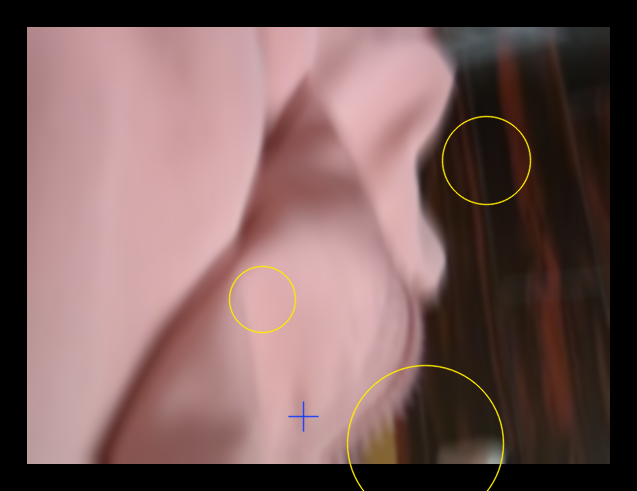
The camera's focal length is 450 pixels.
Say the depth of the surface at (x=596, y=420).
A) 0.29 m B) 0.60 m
B
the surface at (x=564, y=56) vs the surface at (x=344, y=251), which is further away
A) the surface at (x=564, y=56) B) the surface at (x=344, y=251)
A
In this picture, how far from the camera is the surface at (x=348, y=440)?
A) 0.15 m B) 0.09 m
B
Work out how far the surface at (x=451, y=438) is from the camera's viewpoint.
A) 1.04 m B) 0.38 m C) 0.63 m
C
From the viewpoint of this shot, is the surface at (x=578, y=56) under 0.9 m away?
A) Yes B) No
A
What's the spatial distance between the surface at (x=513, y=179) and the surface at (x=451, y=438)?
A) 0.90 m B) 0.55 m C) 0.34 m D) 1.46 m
C
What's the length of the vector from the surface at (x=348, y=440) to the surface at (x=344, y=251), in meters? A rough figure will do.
0.04 m
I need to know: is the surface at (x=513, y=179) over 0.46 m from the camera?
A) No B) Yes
B
